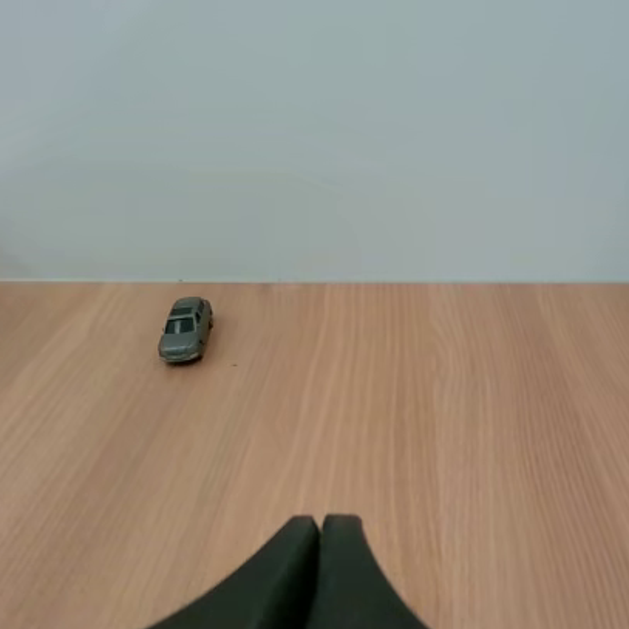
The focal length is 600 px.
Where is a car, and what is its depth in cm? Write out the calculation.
Location: (189, 325)
Edges: (165, 323), (208, 338)
Size in pixels = √((208 − 165)² + (338 − 323)²) = 46 px
Physical size ≈ 2.9 cm
Depth = focal length × physical size ÷ size in pixels = 600 × 2.9 ÷ 46 = 37.8 cm
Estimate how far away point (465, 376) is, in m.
0.38
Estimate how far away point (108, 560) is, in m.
0.27
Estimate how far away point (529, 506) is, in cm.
29.1
